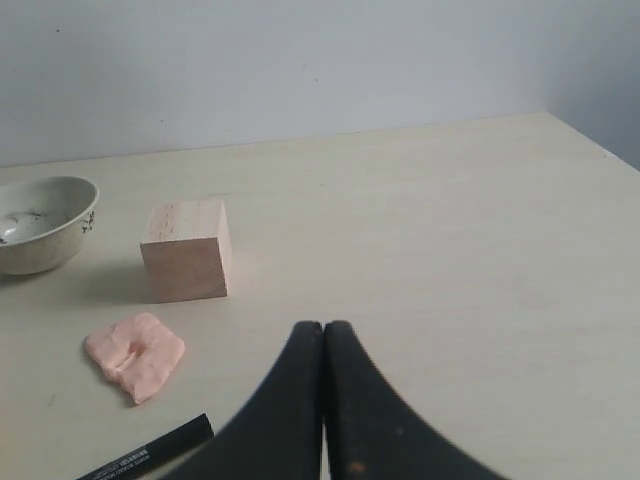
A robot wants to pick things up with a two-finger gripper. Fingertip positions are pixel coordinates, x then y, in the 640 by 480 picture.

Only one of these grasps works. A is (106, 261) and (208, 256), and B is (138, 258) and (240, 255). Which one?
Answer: B

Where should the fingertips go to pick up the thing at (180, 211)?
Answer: [[138, 255], [242, 245]]

